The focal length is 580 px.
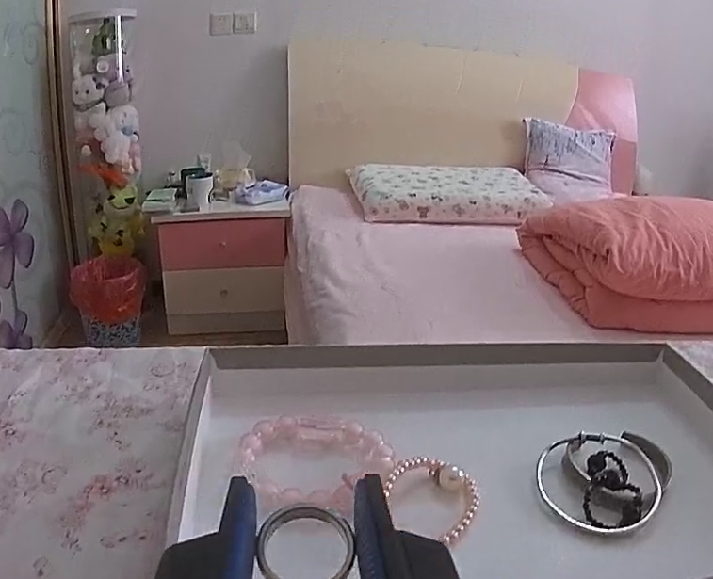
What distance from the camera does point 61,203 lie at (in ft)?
6.61

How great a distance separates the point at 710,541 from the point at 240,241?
1788 mm

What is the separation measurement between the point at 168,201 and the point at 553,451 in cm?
177.6

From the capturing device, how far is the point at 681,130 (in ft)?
7.87

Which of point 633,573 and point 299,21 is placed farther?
point 299,21

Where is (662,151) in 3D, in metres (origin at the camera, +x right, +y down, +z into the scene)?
(1.451, -0.683, 2.420)

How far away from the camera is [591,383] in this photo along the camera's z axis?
37.6cm

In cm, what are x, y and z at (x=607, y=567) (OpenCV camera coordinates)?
(12.1, 12.5, 22.9)

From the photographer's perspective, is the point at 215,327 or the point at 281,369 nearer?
the point at 281,369

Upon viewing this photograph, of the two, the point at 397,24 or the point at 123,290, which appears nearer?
the point at 123,290

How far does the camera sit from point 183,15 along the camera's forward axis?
192.7 centimetres

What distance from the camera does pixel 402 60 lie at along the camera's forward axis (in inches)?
81.37

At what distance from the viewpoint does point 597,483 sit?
0.876 ft

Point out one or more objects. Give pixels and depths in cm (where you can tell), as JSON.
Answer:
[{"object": "silver bangle", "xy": [598, 482]}, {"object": "pink bead bracelet", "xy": [313, 442]}, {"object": "orange quilt", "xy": [667, 263], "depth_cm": 113.3}, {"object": "nightstand", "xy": [223, 265], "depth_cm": 193.0}, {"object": "silver ring", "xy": [302, 566]}]

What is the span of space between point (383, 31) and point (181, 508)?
2156 mm

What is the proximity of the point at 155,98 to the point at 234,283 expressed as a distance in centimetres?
78.7

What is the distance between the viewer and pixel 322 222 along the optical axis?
5.853ft

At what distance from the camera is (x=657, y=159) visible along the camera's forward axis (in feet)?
7.97
